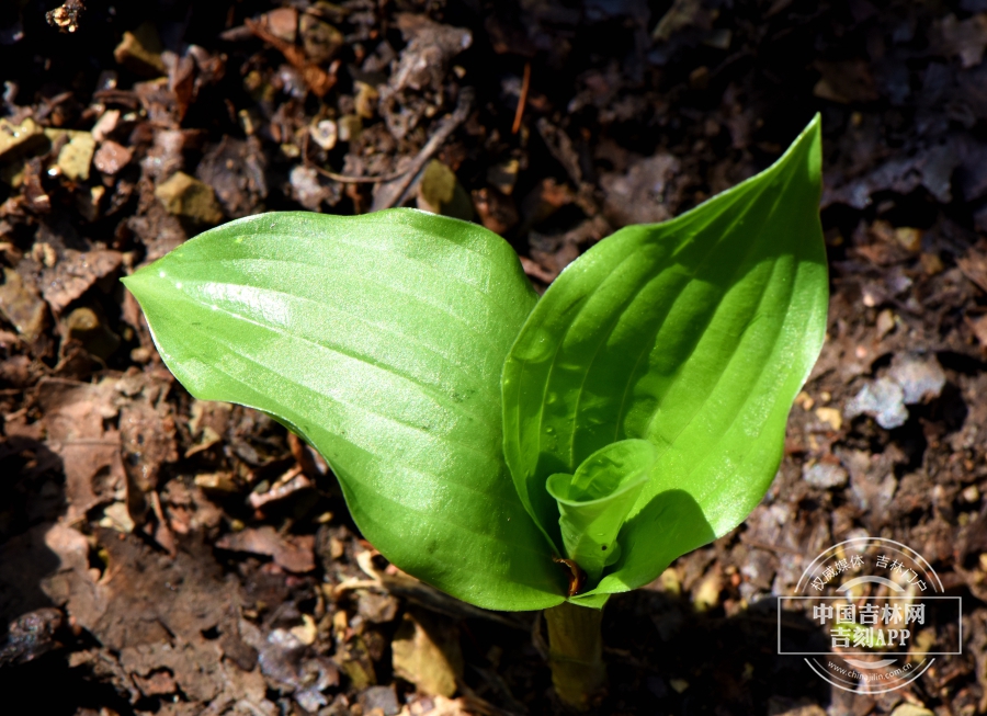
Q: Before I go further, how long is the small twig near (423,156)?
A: About 34mm.
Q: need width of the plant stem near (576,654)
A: About 10mm.
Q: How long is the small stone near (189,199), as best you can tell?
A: About 15mm.
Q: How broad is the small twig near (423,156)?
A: About 3mm.
